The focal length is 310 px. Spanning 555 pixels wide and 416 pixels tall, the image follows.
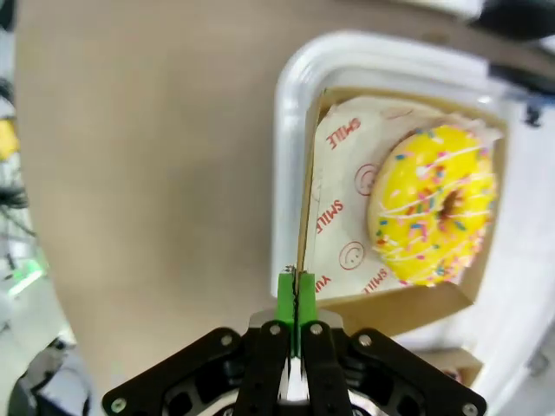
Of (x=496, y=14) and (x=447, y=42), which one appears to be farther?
(x=447, y=42)

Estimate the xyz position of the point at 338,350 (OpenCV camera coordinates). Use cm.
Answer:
(2.1, 4.6, 10.1)

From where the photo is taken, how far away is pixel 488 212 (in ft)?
0.561

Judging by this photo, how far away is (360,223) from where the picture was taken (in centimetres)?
18.2

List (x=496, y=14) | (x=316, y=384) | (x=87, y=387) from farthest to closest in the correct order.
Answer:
(x=87, y=387) → (x=496, y=14) → (x=316, y=384)

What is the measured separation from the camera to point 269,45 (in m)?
0.190

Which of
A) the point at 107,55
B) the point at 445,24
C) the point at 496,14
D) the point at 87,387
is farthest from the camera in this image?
the point at 87,387

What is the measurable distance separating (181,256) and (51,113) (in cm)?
17.8

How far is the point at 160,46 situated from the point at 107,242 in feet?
0.580

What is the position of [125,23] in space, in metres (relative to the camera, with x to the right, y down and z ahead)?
(-0.116, -0.145, 0.187)

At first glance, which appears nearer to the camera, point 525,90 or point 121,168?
point 525,90

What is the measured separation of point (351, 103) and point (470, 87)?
0.099 meters

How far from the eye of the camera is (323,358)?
8.9 centimetres

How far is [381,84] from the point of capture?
0.185 meters

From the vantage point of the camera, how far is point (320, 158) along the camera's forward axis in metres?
0.160

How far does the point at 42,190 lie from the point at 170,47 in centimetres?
18.9

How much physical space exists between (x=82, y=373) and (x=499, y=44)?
2.156 m

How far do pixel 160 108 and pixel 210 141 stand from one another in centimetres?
4.6

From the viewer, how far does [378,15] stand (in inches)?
6.84

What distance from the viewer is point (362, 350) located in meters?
0.095

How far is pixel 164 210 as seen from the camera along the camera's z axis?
244 mm

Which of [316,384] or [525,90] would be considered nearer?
[316,384]

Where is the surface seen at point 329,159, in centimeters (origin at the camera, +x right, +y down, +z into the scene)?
(2.6, -2.9, 16.2)
